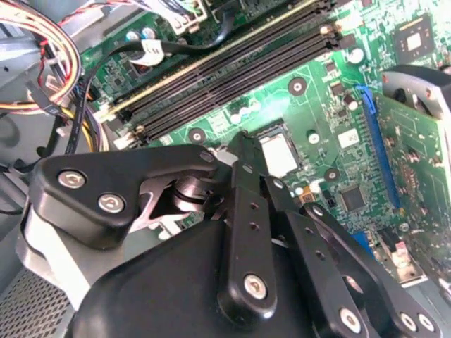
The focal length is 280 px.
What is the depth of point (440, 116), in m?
0.122
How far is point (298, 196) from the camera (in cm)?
21.7
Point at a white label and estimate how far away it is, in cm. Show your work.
Position in the image: (348, 139)
Opposite edges: (339, 142), (357, 135)
Apparent size = √((357 - 339)² + (142 - 135)²) = 19 px
Actual size ≈ 1.3 cm
Depth = focal length · actual size / apparent size = 280 · 1.3 / 19 = 19.2 cm
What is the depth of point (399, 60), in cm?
17.3
